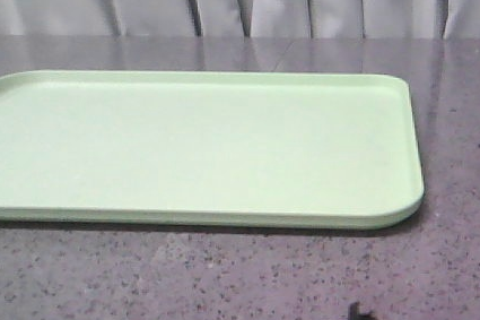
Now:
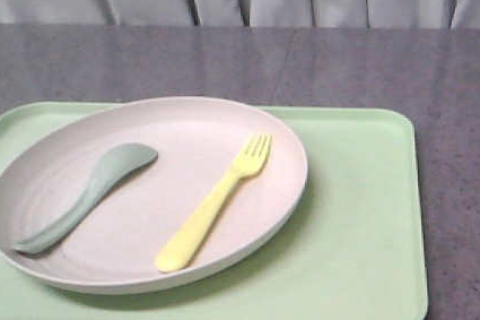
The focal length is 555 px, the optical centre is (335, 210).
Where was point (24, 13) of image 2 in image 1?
[34, 25]
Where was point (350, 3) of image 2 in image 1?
[347, 15]
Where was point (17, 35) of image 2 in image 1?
[25, 40]
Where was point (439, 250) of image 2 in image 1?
[435, 168]
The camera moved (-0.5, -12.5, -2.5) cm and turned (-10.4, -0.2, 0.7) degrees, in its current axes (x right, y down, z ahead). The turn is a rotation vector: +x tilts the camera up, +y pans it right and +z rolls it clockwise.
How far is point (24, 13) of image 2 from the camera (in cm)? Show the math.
In image 1: (34, 25)
Lens distortion: small
With the camera's turn undone = (34, 25) rotated by (10.4, 0.2, -0.7) degrees = (9, -91)
Parallax in y = -91 − 13 = -104 px
Pixels from centre = -91 − 210 = -301 px
Depth = (focal length × move down − pixels from centre × move ahead) / parallax = (555 × (-12.5) − (-301) × (-2.5)) / (-104) = (-6937.5 − 752.5) / (-104) = -7690 / (-104) = 73.9 cm
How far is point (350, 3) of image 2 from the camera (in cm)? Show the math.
In image 1: (347, 15)
Lens distortion: small
With the camera's turn undone = (347, 15) rotated by (10.4, 0.2, -0.7) degrees = (347, -108)
Parallax in y = -108 − 3 = -111 px
Pixels from centre = -108 − 210 = -318 px
Depth = (focal length × move down − pixels from centre × move ahead) / parallax = (555 × (-12.5) − (-318) × (-2.5)) / (-111) = (-6937.5 − 795) / (-111) = -7732.5 / (-111) = 69.7 cm
